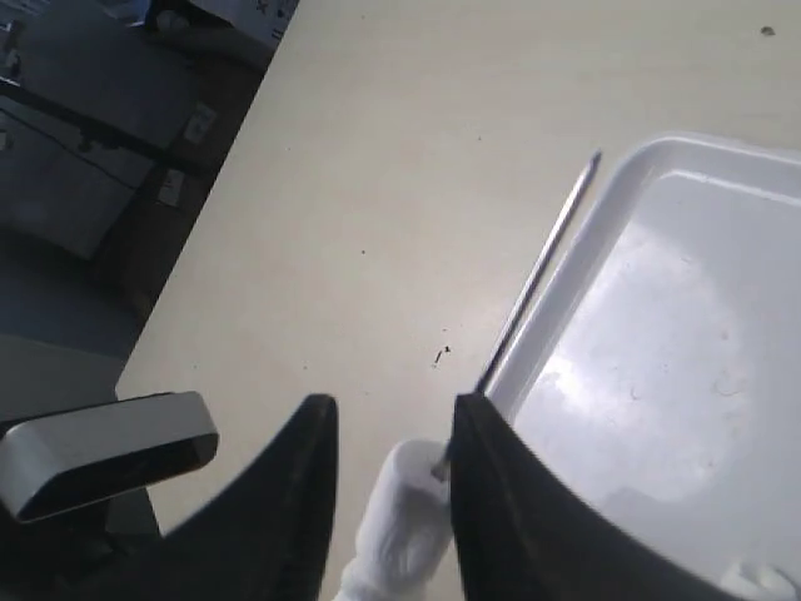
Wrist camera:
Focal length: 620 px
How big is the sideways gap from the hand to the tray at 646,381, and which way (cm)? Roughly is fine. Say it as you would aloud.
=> Right eleven centimetres
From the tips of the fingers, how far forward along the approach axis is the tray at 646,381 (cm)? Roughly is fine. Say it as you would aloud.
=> Fourteen centimetres
